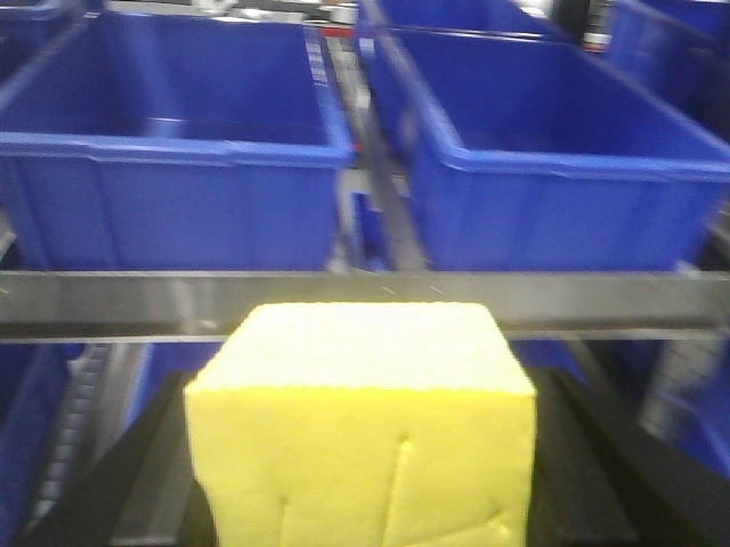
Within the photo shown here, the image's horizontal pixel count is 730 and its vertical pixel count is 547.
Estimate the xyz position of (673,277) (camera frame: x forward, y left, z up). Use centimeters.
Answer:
(71.4, -38.7, -2.7)

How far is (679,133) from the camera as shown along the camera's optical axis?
740mm

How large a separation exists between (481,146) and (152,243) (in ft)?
2.169

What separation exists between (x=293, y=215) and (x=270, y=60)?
453 millimetres

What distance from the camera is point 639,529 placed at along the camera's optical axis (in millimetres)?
76

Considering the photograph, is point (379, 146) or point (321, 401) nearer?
point (321, 401)

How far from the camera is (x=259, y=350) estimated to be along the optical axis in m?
0.090

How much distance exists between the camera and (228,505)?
8.5cm

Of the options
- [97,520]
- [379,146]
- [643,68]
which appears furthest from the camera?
[643,68]

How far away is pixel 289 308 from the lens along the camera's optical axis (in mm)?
106

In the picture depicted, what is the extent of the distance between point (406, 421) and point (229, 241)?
1.846ft

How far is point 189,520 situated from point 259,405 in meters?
0.018

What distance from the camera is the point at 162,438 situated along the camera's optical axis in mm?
92

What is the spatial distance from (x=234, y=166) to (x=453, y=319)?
499mm

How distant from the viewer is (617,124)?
866mm

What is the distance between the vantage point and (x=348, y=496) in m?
0.084

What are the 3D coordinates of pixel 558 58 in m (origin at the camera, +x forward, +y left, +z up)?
(1.017, -0.347, 0.353)

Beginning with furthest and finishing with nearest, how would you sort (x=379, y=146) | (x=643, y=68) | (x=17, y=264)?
(x=643, y=68) → (x=379, y=146) → (x=17, y=264)

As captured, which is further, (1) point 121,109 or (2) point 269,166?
(1) point 121,109

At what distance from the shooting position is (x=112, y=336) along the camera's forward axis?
64.7 cm

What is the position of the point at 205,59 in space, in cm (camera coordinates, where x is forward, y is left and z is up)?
(95.5, 26.6, 33.0)

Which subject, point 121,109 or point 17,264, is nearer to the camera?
point 17,264

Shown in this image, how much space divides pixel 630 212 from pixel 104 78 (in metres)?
0.792
